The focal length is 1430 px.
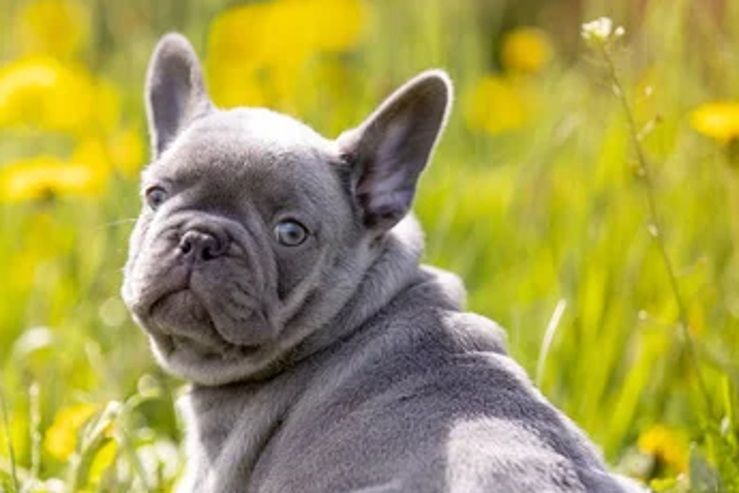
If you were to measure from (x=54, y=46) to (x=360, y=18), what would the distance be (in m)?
1.41

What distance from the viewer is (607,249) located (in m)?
5.03

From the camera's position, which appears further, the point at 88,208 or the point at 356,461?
the point at 88,208

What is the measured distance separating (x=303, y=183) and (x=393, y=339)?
451 millimetres

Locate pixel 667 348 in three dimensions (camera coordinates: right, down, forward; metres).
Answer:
(0.98, 0.34, 4.79)

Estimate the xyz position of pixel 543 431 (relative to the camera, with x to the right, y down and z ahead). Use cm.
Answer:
(37, 40, 310)

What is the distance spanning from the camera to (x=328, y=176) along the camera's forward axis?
367 centimetres

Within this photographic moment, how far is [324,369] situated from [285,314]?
169 millimetres

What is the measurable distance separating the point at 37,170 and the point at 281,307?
5.28ft

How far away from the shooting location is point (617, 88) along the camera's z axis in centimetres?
358

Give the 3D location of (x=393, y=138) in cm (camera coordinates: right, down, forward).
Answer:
(6, -28, 378)

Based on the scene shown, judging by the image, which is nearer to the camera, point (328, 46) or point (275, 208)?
point (275, 208)

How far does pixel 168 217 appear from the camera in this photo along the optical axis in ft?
11.4

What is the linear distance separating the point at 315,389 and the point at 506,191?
275 cm

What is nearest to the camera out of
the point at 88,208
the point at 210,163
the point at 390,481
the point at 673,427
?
the point at 390,481

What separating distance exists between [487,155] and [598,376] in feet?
7.29

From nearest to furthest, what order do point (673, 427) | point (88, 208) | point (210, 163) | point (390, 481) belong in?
1. point (390, 481)
2. point (210, 163)
3. point (673, 427)
4. point (88, 208)

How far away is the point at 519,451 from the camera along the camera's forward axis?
2978 mm

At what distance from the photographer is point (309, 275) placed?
140 inches

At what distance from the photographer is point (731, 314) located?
15.8ft

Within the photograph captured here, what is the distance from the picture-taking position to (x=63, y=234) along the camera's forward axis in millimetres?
5575

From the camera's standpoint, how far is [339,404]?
3339mm
